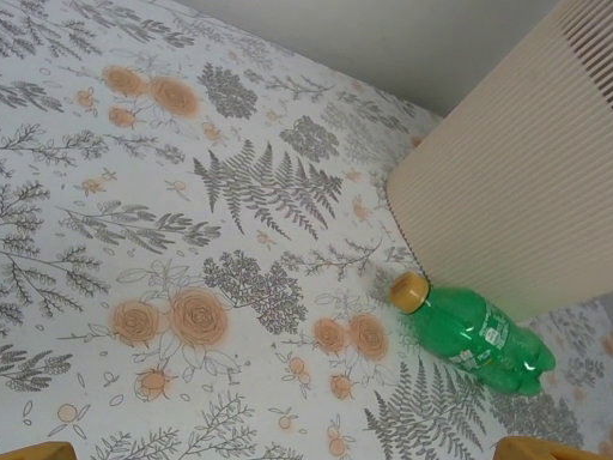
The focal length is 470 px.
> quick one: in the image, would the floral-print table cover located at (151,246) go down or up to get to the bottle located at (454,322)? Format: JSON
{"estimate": "down"}
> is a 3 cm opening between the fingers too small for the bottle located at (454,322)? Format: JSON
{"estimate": true}
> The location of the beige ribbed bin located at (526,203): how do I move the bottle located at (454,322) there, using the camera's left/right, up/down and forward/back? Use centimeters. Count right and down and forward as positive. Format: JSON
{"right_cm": 5.4, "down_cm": -9.4, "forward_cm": -0.8}
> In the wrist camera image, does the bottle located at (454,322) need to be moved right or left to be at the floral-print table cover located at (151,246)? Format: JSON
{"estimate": "left"}
